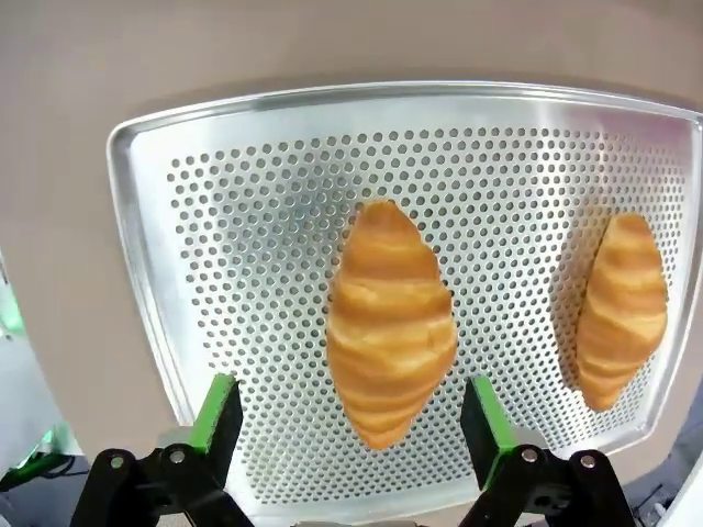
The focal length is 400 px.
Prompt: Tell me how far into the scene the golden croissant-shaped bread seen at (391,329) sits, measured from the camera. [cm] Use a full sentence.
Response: The camera is separated from the golden croissant-shaped bread seen at (391,329) by 18 centimeters.

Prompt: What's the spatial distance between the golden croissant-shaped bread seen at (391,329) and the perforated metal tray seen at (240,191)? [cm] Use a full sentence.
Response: The perforated metal tray seen at (240,191) lies at a distance from the golden croissant-shaped bread seen at (391,329) of about 10 centimeters.

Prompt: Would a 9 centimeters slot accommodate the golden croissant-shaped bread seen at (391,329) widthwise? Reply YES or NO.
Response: YES

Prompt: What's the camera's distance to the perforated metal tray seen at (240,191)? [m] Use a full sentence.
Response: The perforated metal tray seen at (240,191) lies at roughly 0.20 meters from the camera.

